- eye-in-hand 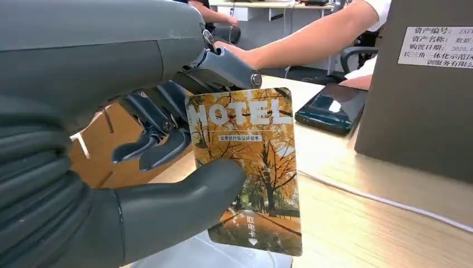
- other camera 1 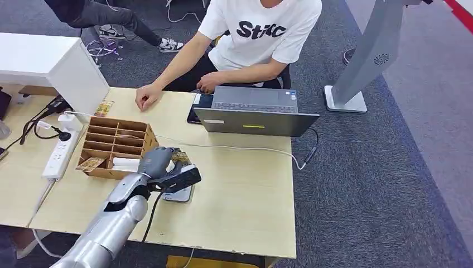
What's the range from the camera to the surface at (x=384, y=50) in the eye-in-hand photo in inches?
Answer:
8.0 inches
